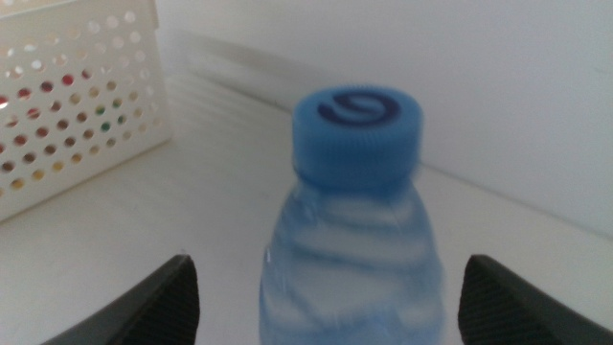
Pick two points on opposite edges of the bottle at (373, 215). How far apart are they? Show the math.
True span ≈ 10.8 cm
Opposite edges: (280, 215), (426, 215)
Apparent span = 426 - 280 = 146 px
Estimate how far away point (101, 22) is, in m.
0.329
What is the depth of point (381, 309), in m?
0.252
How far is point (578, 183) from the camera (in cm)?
29.2
